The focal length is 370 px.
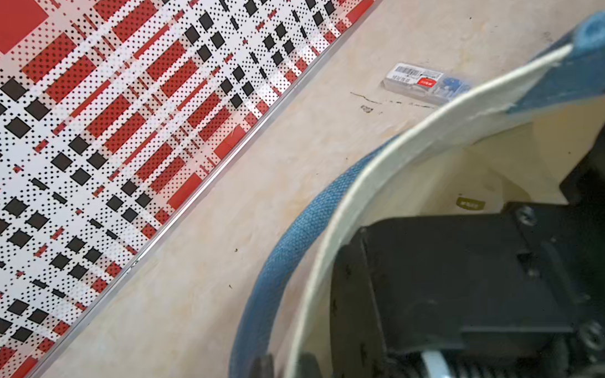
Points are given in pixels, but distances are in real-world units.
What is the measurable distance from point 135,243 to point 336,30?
54.0 centimetres

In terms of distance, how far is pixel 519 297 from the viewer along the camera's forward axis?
4.51 inches

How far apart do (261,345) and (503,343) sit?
16.5cm

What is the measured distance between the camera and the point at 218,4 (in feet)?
1.880

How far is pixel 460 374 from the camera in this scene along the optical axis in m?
0.109

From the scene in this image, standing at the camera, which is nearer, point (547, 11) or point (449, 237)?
point (449, 237)

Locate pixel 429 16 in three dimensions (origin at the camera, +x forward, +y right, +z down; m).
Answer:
(0.617, 0.209, -0.269)

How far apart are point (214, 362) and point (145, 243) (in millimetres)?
267

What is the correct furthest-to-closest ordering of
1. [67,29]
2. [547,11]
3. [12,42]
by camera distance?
[547,11] > [67,29] > [12,42]

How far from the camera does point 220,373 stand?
0.421 meters

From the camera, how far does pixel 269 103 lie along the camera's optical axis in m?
0.707

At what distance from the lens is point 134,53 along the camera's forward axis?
51.9 cm

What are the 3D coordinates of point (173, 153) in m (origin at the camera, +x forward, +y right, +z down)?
(0.620, -0.221, -0.057)

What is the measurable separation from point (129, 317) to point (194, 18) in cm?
43.1

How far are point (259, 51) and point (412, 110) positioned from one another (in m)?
0.297

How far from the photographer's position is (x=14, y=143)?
1.520 ft

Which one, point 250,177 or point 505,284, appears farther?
point 250,177

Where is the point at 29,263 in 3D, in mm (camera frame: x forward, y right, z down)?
(531, -403, 102)

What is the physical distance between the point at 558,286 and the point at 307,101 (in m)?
0.546

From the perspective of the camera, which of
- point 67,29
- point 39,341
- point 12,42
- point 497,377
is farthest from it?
point 39,341

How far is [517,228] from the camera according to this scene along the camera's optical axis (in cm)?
13.0

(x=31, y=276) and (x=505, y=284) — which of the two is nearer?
(x=505, y=284)

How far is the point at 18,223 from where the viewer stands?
501mm
